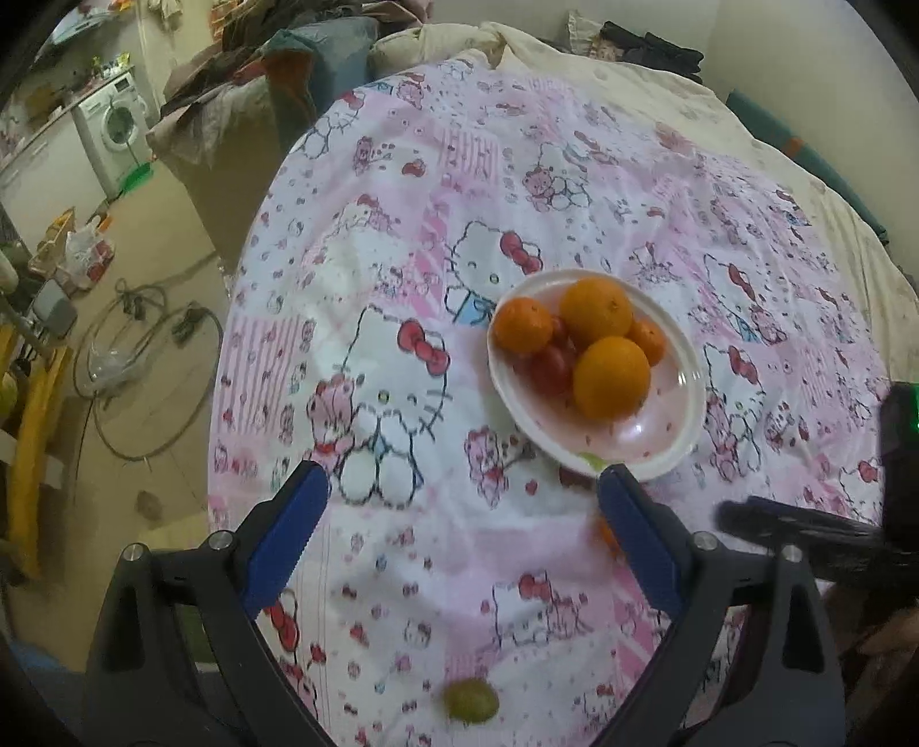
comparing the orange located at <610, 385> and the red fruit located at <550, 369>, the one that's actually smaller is the red fruit.
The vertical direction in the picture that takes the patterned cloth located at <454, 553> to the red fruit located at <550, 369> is up.
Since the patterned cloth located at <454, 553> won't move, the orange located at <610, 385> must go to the left in the image to meet it.
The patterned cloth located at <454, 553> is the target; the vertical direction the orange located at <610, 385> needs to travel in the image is down.
